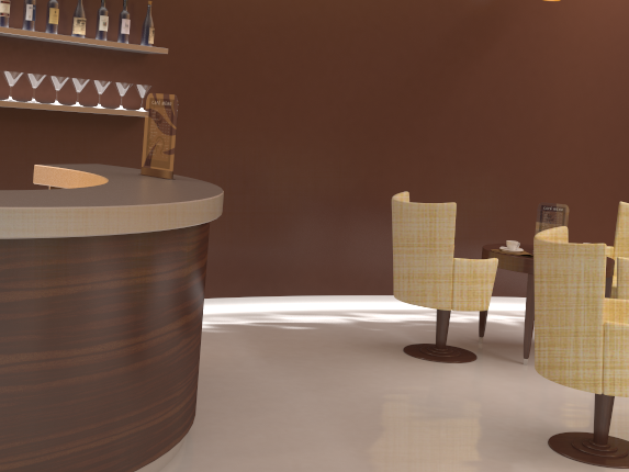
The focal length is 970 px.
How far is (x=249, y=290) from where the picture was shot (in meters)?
7.25

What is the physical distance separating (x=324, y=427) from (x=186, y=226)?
144 centimetres

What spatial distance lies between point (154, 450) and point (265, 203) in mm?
3557

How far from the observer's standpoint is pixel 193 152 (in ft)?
22.4

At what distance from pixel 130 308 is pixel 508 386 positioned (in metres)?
2.84

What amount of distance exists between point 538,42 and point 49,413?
5778 millimetres

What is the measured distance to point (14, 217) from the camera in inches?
121

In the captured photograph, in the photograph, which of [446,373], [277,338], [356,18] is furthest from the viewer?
[356,18]

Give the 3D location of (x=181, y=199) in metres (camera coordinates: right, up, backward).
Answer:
(-0.51, 0.14, -3.78)

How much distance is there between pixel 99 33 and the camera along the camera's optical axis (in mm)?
6112

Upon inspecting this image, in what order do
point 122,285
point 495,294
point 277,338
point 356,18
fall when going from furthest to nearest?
point 495,294 > point 356,18 > point 277,338 > point 122,285

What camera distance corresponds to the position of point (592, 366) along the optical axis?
4302 mm

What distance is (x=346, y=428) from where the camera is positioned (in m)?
4.69

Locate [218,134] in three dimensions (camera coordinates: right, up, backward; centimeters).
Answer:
(-68, 73, -693)

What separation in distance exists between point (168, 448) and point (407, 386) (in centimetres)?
191

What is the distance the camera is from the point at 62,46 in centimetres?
611

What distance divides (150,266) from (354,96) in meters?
4.07

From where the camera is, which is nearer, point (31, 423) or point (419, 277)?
point (31, 423)

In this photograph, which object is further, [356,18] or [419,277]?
[356,18]

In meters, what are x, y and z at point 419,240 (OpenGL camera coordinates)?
(0.65, -0.03, -5.98)

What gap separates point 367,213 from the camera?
7608 millimetres

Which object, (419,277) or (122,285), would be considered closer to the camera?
(122,285)

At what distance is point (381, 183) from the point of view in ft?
25.0
